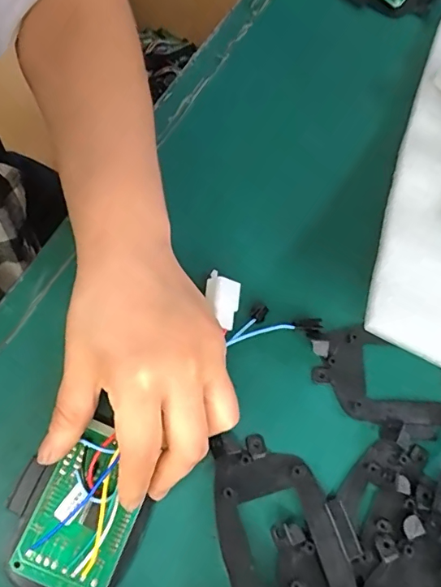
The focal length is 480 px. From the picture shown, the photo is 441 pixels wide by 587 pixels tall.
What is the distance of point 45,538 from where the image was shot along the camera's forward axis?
24.0cm

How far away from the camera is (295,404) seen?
11.55 inches

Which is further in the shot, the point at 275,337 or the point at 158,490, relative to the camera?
the point at 275,337

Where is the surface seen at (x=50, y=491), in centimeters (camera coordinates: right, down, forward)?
(-9.0, 10.5, 24.8)

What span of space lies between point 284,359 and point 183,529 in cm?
11.3

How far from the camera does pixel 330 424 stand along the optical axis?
290 mm

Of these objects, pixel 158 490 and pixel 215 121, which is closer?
pixel 158 490

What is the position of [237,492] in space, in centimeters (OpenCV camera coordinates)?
(0.9, 10.9, 26.3)

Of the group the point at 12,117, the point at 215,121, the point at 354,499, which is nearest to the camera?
the point at 354,499

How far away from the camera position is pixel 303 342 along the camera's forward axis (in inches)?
11.77

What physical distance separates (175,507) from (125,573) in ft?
0.136

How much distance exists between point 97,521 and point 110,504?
1.1 cm

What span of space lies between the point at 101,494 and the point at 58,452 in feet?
0.102

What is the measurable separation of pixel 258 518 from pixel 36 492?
0.120 metres

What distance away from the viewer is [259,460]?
27.3 centimetres

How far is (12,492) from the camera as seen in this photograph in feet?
0.820

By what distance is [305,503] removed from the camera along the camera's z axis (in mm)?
267

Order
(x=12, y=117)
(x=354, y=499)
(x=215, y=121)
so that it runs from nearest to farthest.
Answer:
(x=354, y=499), (x=12, y=117), (x=215, y=121)

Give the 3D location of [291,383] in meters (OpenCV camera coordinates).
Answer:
(0.043, 0.055, 0.296)

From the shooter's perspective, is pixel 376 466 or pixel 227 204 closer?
pixel 376 466

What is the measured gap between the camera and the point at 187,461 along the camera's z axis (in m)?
0.232

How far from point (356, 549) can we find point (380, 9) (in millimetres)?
408

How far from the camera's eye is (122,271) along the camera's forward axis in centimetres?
23.3
